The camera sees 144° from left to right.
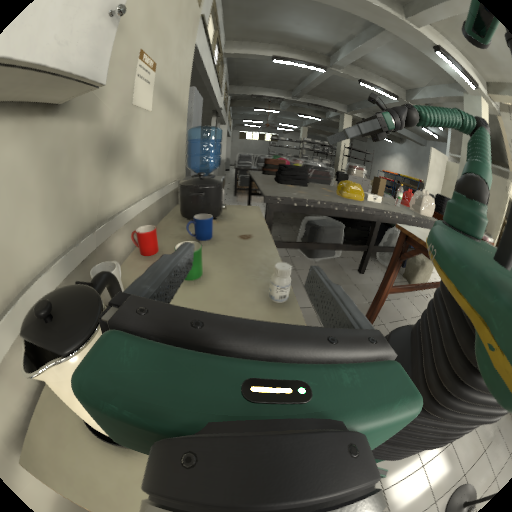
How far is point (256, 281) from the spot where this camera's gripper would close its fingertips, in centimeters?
42.5

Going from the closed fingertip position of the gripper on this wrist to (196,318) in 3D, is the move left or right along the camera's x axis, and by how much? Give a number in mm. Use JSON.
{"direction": "left", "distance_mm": 17}

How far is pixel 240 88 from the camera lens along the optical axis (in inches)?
217.68

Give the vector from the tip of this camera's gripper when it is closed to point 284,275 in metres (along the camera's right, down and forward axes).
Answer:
(0.073, 0.037, 0.301)

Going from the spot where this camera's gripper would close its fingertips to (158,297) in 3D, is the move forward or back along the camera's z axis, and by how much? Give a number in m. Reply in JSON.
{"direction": "back", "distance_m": 0.086}

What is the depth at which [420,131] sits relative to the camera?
18.950ft

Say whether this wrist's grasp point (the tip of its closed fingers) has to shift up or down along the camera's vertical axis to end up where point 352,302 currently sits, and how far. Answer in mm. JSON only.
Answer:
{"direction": "down", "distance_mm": 22}

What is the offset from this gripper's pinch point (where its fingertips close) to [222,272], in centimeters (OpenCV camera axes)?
(-10.1, 4.2, 44.8)

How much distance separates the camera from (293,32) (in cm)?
207.0

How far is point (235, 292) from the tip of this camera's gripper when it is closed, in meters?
0.380

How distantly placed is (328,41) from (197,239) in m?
4.544

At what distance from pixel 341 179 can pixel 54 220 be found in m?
2.892

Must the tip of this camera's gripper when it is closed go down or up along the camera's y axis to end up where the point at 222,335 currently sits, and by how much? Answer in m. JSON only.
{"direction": "down", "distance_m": 0.016}

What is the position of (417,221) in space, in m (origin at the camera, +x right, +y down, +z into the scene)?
(2.002, -0.428, 1.954)

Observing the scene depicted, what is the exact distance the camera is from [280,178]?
2430mm

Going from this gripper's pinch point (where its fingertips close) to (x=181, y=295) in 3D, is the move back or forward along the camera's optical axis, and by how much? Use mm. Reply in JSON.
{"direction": "forward", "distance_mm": 332}

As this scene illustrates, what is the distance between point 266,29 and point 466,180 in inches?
171.42

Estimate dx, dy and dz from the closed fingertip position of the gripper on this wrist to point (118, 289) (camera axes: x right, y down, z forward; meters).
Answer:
(-0.211, 0.043, 0.081)

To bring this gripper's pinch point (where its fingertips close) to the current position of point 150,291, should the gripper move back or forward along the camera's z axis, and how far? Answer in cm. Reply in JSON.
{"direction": "back", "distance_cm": 9.2}

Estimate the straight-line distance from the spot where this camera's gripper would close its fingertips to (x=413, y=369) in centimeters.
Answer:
45.4
